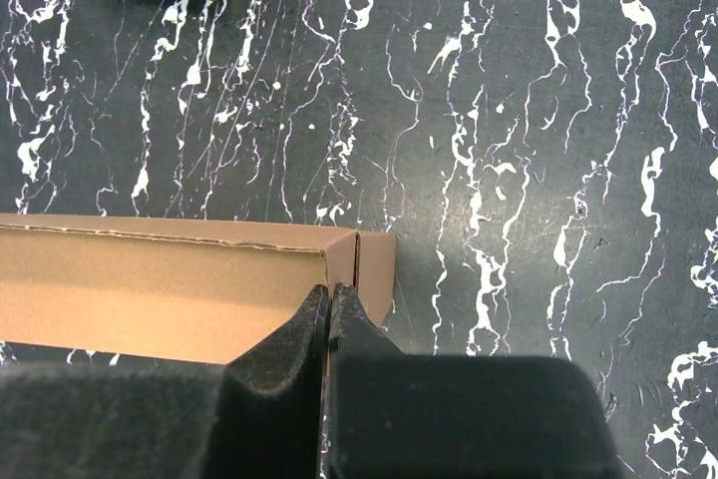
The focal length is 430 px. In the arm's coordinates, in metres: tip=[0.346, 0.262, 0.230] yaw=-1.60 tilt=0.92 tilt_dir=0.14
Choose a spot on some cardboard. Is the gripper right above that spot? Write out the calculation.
Cardboard: at (143, 286)
Going straight down, the gripper lands at: (392, 273)
Offset right in the picture ≈ -0.092 m
Offset up in the picture ≈ 0.000 m
Picture right, in the arm's axes = (cos(yaw), sin(yaw)) = (cos(-1.60), sin(-1.60)) = (-0.029, -1.000)
Picture up, in the arm's axes = (-sin(yaw), cos(yaw)) = (1.000, -0.029)
Move = offset right × picture right + offset up × picture up = -0.092 × (-0.029, -1.000) + 0.000 × (1.000, -0.029) = (0.003, 0.092) m
New position = tip + move = (0.346, 0.262) + (0.003, 0.092) = (0.349, 0.354) m
Distance to move = √(0.003² + 0.092²) = 0.092 m
Lined up (within 0.02 m)? 0.092 ≥ 0.02, so no
